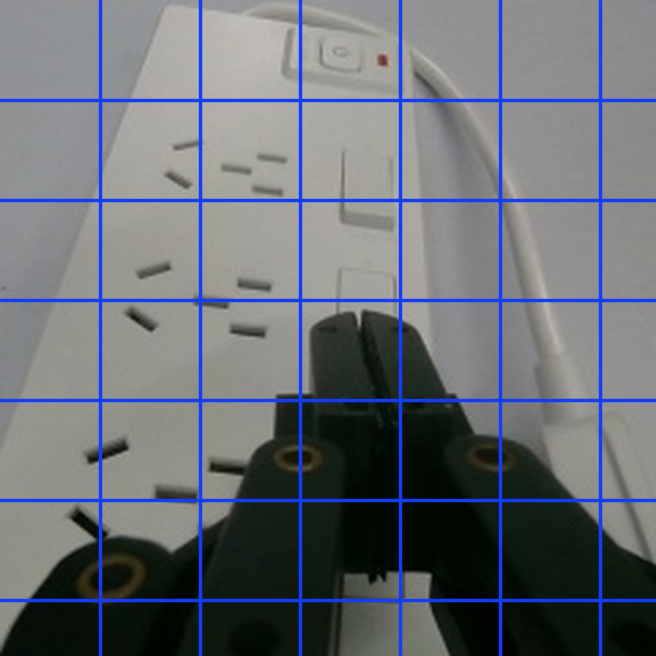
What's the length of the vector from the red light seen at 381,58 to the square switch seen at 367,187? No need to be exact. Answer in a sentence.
Taking depth into account, the red light seen at 381,58 and the square switch seen at 367,187 are 6 cm apart.

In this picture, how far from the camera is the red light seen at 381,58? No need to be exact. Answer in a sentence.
Measured from the camera, the red light seen at 381,58 is 19 cm away.

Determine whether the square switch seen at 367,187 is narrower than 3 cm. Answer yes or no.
yes

